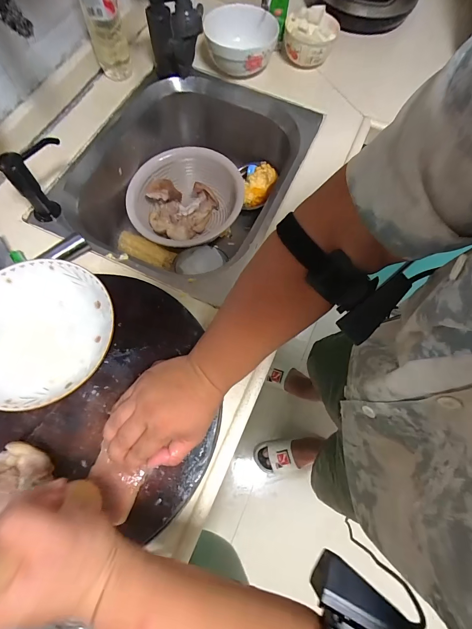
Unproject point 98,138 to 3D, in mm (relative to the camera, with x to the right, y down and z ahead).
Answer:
(-294, -377, 648)

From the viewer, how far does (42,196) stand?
1.692 ft

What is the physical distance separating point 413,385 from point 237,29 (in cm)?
85.9

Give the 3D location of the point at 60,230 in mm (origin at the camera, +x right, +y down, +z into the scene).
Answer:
(-327, -156, 561)

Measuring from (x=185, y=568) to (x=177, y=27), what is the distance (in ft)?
2.287

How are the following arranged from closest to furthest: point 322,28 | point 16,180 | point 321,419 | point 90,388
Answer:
point 90,388 → point 16,180 → point 322,28 → point 321,419

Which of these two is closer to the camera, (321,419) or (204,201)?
(204,201)

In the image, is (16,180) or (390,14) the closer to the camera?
(16,180)

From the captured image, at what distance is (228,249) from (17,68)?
1.707 feet

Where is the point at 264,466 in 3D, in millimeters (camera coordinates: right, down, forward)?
(106, 564, 1121)

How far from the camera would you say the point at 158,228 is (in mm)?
725

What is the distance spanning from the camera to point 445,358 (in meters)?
0.213

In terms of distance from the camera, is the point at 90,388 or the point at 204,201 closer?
the point at 90,388

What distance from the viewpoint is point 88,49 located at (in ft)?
2.036

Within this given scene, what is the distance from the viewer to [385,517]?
0.312 m

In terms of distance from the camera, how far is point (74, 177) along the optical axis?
58.3cm

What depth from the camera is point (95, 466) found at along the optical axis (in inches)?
13.77

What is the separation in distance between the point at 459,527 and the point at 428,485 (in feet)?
0.159

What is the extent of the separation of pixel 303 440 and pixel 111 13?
4.144ft

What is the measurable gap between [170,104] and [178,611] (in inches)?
33.57

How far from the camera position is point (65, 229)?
57.0 cm

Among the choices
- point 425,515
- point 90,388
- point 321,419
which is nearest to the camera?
point 425,515

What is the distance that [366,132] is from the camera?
2.065 feet
